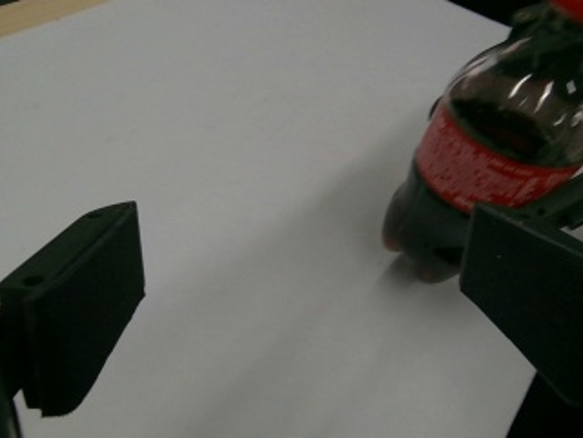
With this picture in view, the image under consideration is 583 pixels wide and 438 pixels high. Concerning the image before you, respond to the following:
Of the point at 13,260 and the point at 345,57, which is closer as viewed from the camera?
the point at 13,260

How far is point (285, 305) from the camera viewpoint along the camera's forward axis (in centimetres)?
23.3

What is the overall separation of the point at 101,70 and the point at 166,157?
0.411 ft

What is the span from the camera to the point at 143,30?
385mm

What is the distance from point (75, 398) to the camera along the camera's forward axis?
7.0cm

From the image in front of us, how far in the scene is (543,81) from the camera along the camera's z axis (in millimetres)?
148

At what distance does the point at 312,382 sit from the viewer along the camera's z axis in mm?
209

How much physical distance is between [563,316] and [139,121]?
0.306 meters

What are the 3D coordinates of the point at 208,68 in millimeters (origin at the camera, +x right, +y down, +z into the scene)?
(-77, -139, 361)

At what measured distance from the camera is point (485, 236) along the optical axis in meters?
0.095

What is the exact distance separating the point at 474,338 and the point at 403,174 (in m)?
0.131

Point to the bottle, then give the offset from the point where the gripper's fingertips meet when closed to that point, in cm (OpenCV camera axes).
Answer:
[501, 156], offset (7.4, -3.1, 4.1)

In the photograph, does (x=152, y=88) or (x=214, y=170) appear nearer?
(x=214, y=170)

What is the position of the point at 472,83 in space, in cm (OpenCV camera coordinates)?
(7.2, -5.4, 15.9)

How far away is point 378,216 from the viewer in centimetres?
28.4

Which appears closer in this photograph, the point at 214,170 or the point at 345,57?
the point at 214,170

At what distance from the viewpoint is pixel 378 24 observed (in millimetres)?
448

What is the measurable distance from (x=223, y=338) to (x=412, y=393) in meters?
0.106
